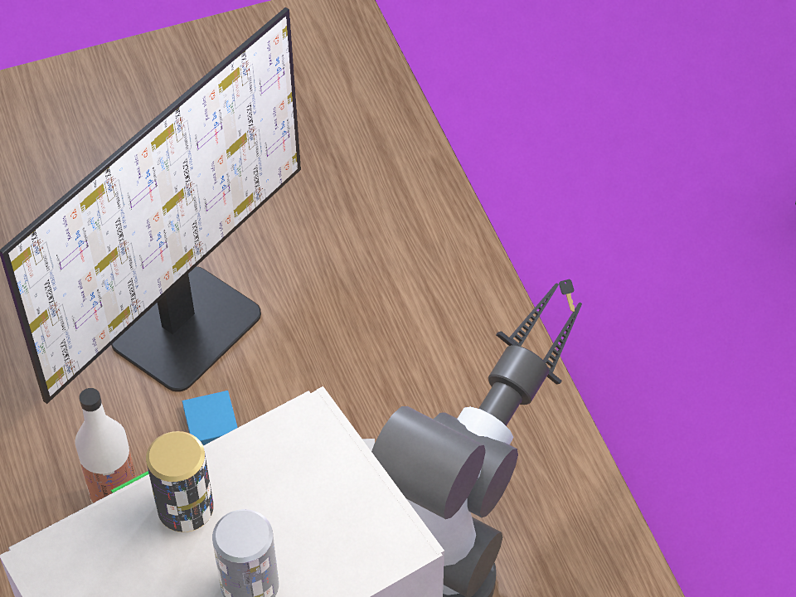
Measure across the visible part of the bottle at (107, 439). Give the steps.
Physical size ≈ 7.4 cm
Opposite edges: (76, 449), (125, 435)
Size in pixels = √((125 - 76)² + (449 - 435)²) = 51 px
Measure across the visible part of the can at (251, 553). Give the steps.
Physical size ≈ 6.4 cm
Opposite edges: (216, 558), (274, 551)
Size in pixels = √((274 - 216)² + (558 - 551)²) = 58 px
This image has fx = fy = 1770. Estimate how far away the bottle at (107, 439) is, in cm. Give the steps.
Distance = focal length × physical size / size in pixels = 1770 × 7.4 / 51 = 256.8 cm
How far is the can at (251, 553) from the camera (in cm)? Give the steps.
Distance = focal length × physical size / size in pixels = 1770 × 6.4 / 58 = 195.3 cm
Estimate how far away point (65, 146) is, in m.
3.237
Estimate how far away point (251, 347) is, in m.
2.966
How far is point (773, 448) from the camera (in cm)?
388.0
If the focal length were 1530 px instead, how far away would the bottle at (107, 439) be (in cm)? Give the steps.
Distance = focal length × physical size / size in pixels = 1530 × 7.4 / 51 = 222.0 cm
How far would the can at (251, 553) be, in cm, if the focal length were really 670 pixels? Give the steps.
Distance = focal length × physical size / size in pixels = 670 × 6.4 / 58 = 73.9 cm
